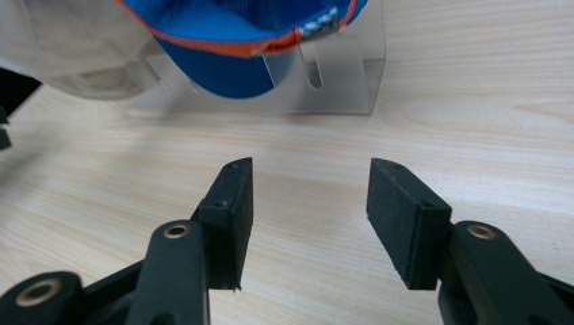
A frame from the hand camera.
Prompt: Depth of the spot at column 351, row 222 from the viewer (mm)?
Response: 175 mm

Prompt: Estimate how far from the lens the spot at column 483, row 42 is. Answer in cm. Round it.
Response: 22 cm

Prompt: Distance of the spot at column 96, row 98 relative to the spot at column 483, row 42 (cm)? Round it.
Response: 33 cm

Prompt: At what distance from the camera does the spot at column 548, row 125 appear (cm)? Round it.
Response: 17 cm

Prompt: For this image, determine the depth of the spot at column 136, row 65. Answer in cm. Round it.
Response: 26 cm

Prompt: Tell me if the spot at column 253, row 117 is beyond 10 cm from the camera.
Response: yep

